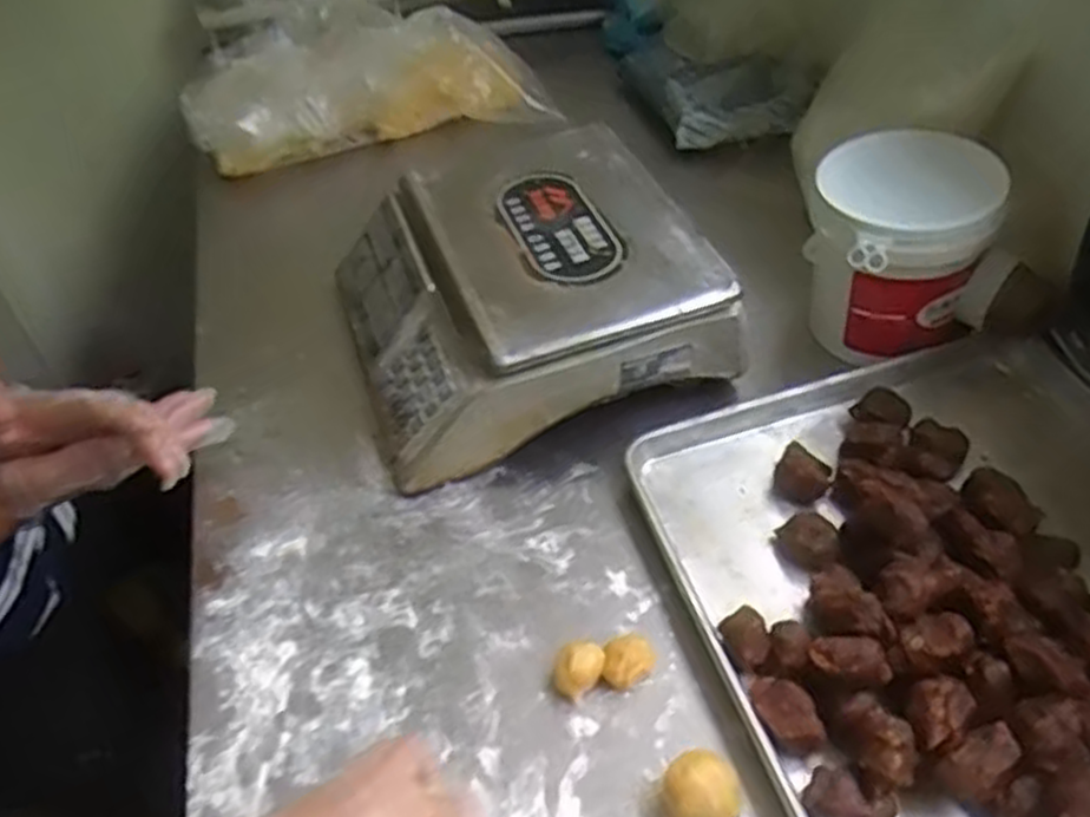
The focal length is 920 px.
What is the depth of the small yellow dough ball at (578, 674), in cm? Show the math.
Edge pixels: (576, 640), (576, 700)
Physical size ≈ 4.4 cm
Size in the image = 700 - 640 = 60 px
Distance = focal length * physical size / size in the image = 920 * 4.4 / 60 = 67.5 cm
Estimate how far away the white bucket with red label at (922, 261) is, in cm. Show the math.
Edge pixels: (902, 128), (902, 356)
Physical size ≈ 20.5 cm
Size in the image = 356 - 128 = 228 px
Distance = focal length * physical size / size in the image = 920 * 20.5 / 228 = 82.7 cm
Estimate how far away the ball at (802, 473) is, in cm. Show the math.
Edge pixels: (778, 460), (823, 495)
Physical size ≈ 4.8 cm
Size in the image = sqrt((823 - 778)^2 + (495 - 460)^2) = 57 px
Distance = focal length * physical size / size in the image = 920 * 4.8 / 57 = 77.5 cm
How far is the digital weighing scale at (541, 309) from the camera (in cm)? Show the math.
Edge pixels: (369, 399), (730, 267)
Physical size ≈ 37.3 cm
Size in the image = sqrt((730 - 369)^2 + (399 - 267)^2) = 384 px
Distance = focal length * physical size / size in the image = 920 * 37.3 / 384 = 89.4 cm
